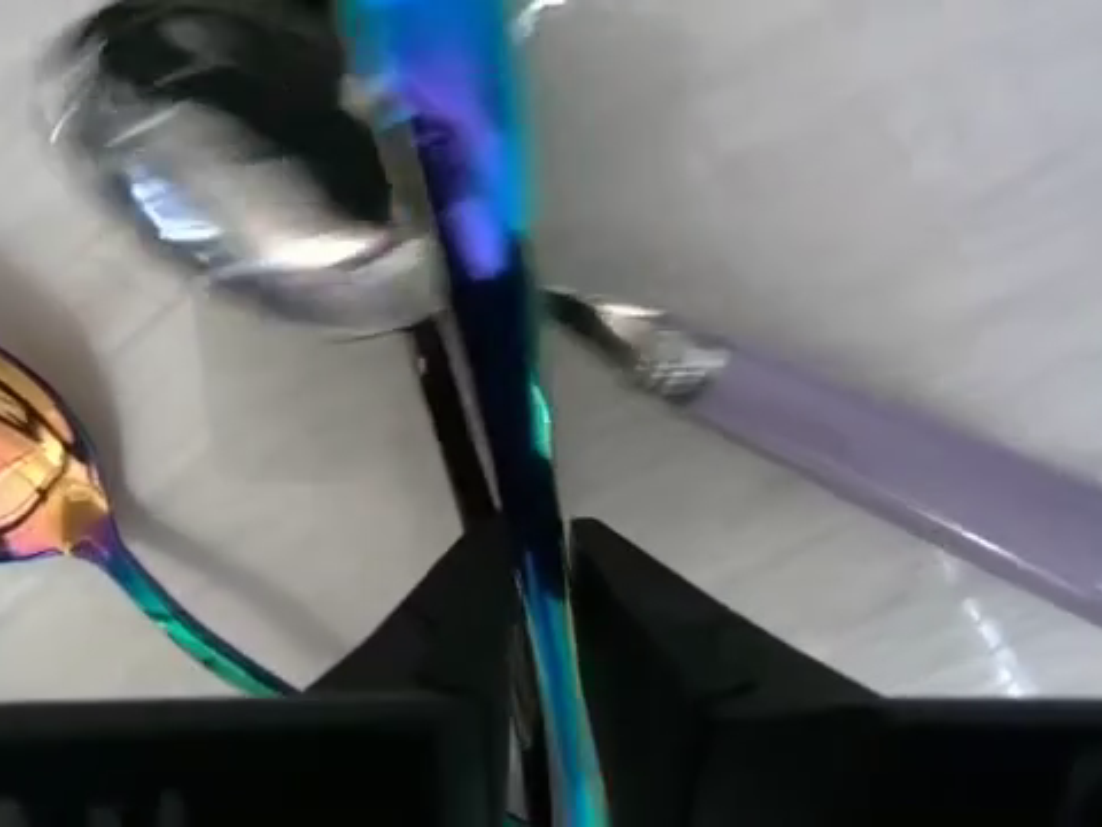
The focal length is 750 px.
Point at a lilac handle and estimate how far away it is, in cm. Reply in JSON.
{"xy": [1025, 520], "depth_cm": 9.1}
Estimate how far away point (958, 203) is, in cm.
8.5
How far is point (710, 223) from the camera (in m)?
0.087
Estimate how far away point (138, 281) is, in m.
0.103
